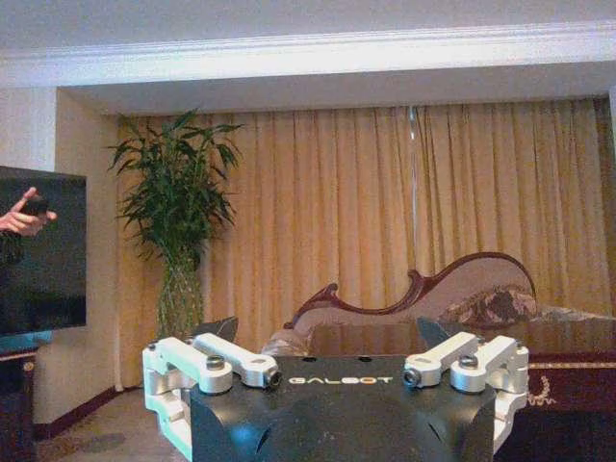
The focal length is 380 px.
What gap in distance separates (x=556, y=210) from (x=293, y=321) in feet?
7.779

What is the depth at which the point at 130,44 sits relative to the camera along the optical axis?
8.142ft

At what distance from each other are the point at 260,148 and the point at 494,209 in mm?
2043

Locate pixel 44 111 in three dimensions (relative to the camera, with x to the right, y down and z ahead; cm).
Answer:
(-178.3, -83.8, 252.4)

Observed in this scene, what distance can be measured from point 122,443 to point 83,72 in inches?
94.76

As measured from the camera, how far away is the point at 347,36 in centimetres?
243.4

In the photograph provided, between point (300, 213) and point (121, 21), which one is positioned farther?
point (300, 213)

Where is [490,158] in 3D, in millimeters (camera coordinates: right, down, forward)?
(1528, -657, 3200)

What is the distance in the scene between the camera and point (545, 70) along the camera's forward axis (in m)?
2.506

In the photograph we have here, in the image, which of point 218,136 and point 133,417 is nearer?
point 133,417

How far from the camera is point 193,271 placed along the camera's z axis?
101.71 inches

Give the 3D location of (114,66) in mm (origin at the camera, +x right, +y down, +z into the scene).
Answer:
(-1313, -1132, 2518)

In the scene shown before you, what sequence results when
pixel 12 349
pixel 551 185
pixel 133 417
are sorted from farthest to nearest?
pixel 551 185 > pixel 133 417 > pixel 12 349

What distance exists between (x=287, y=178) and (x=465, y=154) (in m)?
1.526

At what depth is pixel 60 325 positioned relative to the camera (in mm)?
2237

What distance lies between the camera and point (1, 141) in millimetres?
2518

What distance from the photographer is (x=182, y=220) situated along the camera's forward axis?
247.8 cm

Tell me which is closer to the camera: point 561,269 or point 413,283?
point 413,283

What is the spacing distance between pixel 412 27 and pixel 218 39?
1.255 m

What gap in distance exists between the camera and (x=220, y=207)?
2748 mm

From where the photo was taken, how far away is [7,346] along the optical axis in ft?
7.222

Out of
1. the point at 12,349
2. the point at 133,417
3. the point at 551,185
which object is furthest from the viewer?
the point at 551,185

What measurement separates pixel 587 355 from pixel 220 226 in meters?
2.702
